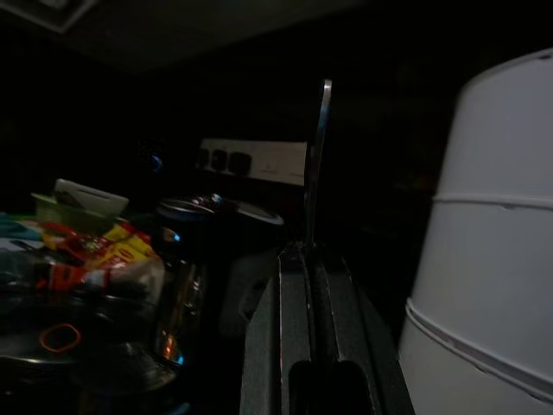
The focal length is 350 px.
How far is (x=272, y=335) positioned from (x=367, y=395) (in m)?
0.02

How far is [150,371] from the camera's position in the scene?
16.67 inches

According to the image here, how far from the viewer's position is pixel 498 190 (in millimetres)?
245

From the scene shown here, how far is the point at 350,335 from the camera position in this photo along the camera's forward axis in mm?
71

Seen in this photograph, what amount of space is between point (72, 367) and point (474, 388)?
0.42 metres

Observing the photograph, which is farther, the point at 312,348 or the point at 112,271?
the point at 112,271

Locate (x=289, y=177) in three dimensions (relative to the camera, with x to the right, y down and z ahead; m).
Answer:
(0.026, -0.047, 0.669)

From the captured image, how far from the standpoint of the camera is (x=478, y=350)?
22.8cm

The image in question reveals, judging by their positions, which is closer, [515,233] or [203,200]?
[515,233]

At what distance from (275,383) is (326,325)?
0.02 meters

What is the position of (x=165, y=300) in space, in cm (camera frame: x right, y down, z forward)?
(-14.0, 12.4, 44.1)

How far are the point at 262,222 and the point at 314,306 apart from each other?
361mm

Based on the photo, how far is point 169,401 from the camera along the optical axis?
1.331 feet

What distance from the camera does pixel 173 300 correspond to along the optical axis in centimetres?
43.2

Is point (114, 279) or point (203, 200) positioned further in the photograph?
point (114, 279)

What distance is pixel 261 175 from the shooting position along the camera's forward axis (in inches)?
29.28

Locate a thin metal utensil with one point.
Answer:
(315,165)

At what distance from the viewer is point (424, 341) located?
0.27 meters
